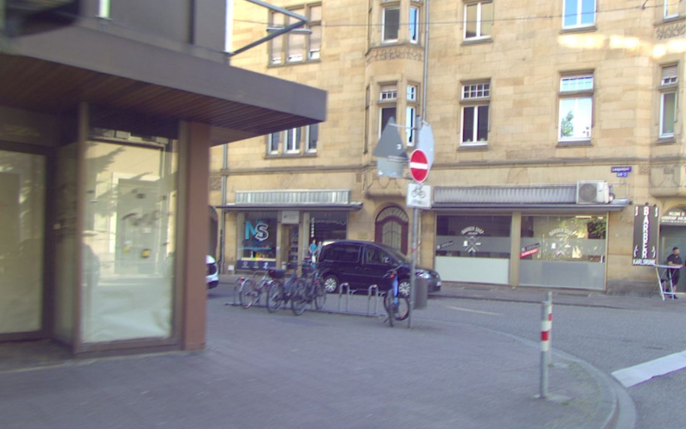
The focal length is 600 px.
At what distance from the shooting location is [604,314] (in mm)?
14498

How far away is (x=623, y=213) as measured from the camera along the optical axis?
20.5 metres

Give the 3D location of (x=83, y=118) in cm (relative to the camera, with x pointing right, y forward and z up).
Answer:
(-284, 657, 100)

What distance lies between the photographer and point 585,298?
18.8 metres

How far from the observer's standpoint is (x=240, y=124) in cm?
777

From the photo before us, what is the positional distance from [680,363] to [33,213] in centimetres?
875

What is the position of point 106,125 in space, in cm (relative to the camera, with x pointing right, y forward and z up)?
(-267, 676, 96)

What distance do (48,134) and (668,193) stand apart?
19.6 meters

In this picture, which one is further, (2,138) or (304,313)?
(304,313)

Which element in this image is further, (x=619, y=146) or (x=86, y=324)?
(x=619, y=146)

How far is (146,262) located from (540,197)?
17359 mm

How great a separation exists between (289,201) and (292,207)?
1.18 metres

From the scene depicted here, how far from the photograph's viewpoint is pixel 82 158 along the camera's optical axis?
6554 millimetres

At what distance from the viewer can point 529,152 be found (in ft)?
71.9

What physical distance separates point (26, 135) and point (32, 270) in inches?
60.8

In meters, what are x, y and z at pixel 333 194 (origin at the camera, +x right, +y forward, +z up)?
(-0.42, 25.11, 0.81)

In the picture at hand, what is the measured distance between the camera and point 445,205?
74.2ft

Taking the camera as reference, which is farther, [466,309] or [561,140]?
[561,140]

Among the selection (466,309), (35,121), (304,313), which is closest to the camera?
(35,121)

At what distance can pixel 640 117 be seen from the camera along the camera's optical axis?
67.1 ft

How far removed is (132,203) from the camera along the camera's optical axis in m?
6.95

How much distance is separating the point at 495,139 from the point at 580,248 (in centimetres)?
490

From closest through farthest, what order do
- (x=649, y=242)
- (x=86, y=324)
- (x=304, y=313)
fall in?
(x=86, y=324) < (x=304, y=313) < (x=649, y=242)
